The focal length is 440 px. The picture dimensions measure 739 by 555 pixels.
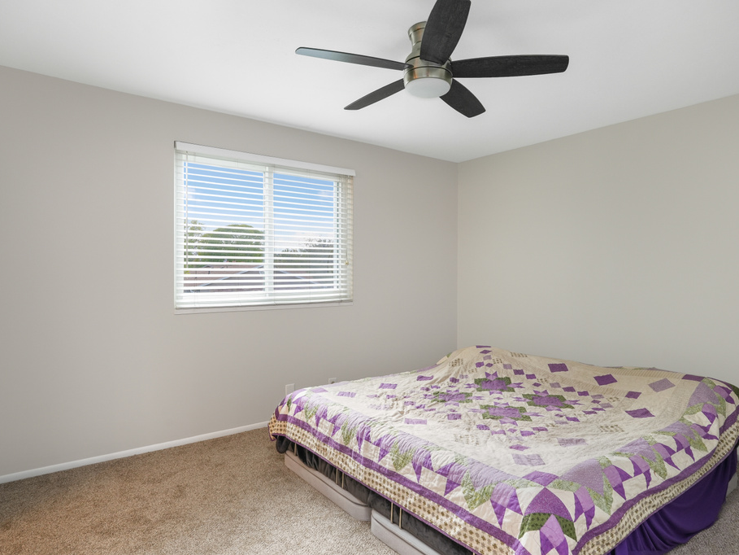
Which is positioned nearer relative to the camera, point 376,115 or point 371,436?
point 371,436

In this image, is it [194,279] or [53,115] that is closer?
[53,115]

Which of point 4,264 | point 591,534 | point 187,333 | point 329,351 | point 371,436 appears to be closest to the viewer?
point 591,534

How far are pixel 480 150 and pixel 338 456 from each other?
334 cm

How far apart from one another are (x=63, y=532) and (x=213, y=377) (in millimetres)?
1356

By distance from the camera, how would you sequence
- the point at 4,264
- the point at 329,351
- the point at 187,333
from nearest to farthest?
the point at 4,264 < the point at 187,333 < the point at 329,351

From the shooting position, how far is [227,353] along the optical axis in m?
3.51

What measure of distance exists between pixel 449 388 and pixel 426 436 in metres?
1.01

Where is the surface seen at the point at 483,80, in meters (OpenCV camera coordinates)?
(0.73, -1.26, 2.78)

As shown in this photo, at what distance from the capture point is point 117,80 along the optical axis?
115 inches

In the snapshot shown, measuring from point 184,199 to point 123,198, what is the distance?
16.4 inches

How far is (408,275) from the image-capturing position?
4594 mm

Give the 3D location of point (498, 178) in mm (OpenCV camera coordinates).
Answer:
(1361, -1036, 4561)

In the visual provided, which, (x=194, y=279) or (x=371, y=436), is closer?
(x=371, y=436)

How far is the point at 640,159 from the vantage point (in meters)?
3.45

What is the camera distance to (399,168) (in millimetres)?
4535

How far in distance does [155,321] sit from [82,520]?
1298mm

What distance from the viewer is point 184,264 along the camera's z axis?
3383 mm

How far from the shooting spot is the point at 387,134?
3968 mm

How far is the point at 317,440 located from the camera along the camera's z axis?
257cm

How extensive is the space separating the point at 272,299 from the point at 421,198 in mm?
1962

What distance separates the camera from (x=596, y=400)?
2.79m

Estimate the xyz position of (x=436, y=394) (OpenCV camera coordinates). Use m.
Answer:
(0.46, 0.79, 2.97)
